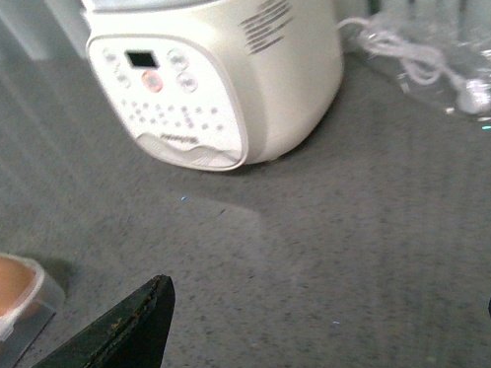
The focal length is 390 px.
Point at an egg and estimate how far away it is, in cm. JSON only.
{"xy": [4, 278], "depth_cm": 28.8}
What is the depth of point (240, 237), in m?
0.336
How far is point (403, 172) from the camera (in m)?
0.350
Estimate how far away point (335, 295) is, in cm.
27.5
